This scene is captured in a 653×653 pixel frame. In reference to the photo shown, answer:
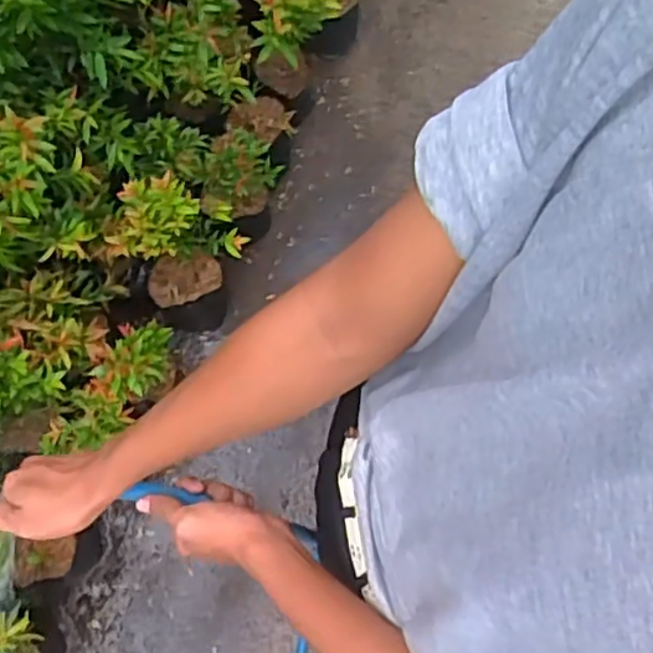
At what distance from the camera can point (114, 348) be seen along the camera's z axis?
123.0cm

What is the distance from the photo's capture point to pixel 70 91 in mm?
1308

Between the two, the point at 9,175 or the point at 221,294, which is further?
the point at 221,294

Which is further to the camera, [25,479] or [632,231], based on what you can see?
[25,479]

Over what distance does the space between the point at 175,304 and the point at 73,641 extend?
2.235ft

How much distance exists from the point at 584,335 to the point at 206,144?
1.233 meters

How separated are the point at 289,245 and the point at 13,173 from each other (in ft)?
2.120

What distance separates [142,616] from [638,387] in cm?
138.1

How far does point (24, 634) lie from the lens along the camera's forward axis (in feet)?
3.919

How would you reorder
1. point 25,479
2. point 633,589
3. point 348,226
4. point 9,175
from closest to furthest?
point 633,589 < point 25,479 < point 9,175 < point 348,226

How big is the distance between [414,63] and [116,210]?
2.789ft

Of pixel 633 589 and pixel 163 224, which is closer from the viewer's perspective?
pixel 633 589

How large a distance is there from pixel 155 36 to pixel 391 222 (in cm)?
113.0

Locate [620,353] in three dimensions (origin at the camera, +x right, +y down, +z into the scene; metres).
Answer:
(0.108, 0.010, 0.262)

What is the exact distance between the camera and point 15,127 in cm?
113.8

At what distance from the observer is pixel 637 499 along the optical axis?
26.0 centimetres

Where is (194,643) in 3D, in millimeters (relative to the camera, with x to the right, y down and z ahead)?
(-257, 616, 1418)

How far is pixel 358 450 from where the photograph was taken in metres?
0.545

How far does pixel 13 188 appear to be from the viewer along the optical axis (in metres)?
1.140

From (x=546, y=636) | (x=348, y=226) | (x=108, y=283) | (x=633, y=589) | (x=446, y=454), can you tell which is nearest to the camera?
(x=633, y=589)

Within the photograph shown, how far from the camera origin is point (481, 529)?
0.366 meters

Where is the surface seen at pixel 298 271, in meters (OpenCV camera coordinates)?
(-0.064, -0.127, 1.630)

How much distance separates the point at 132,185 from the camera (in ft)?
4.315
